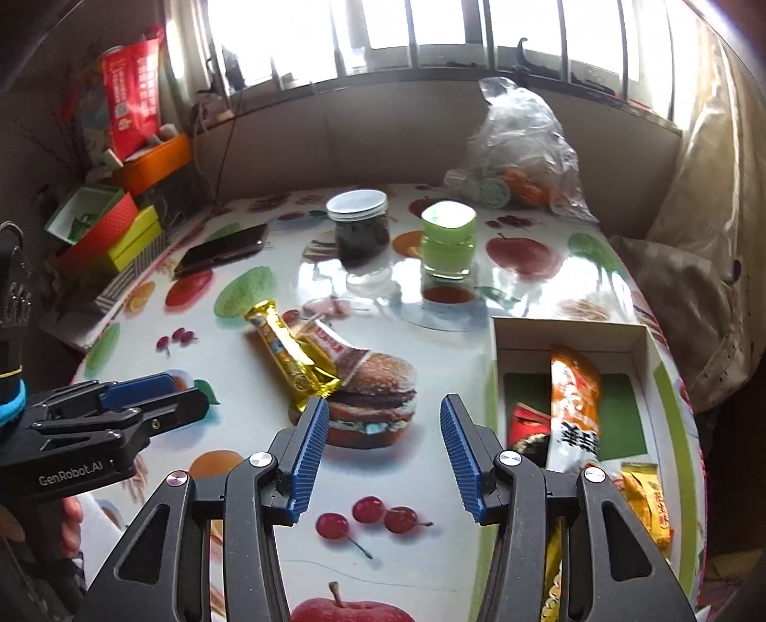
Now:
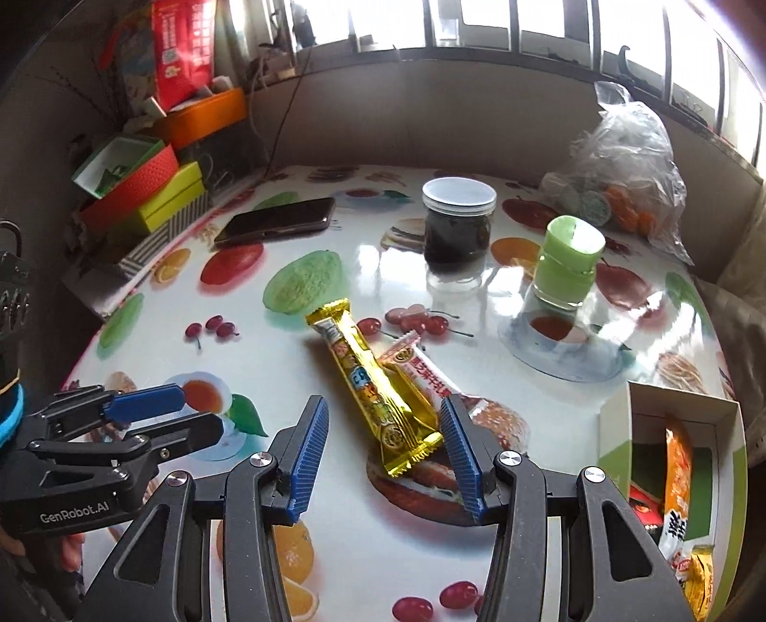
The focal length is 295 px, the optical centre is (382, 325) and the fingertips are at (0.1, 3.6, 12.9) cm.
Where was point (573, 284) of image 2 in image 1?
[454, 256]
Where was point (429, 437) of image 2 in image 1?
[330, 382]
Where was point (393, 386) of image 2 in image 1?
[303, 350]
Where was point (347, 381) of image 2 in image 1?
[271, 351]
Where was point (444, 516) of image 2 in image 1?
[347, 441]
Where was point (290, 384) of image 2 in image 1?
[236, 366]
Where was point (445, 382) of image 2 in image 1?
[339, 341]
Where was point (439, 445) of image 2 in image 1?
[338, 388]
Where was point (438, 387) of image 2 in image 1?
[334, 345]
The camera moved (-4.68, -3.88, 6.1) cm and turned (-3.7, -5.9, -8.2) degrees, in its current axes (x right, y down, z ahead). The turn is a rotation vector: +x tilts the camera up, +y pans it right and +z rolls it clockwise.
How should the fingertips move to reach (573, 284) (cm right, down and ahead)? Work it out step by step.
Same point in image 1: (454, 256)
Lens distortion: too large to triangulate
Depth ≈ 19.6 cm
Right of the camera ≈ 15.2 cm
Down from the camera ≈ -3.2 cm
From the fingertips = (right, down, depth) - fingertips = (15.2, -3.2, 19.6) - (0.1, 3.6, 12.9) = (15.1, -6.8, 6.7) cm
Between the fingers? no
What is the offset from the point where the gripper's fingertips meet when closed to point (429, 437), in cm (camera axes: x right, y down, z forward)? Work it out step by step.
Same point in image 1: (330, 382)
Lens distortion: small
With the camera's turn undone = (330, 382) rotated by (3.7, 5.9, 8.2) degrees = (355, 356)
Disparity in y = 356 - 437 = -81 px
Pixels from centre = 356 - 325 = 31 px
Depth = (focal length · move down - pixels from centre · move ahead) / disparity = (295 · (-3.88) - 31 · 6.1) / (-81) = (-1144.6 - 189.1) / (-81) = -1333.7 / (-81) = 16.5 cm
Right of the camera ≈ 2.8 cm
Down from the camera ≈ 6.6 cm
From the fingertips = (right, down, depth) - fingertips = (2.8, 6.6, 16.5) - (0.1, 3.6, 12.9) = (2.7, 3.0, 3.6) cm
Between the fingers? no
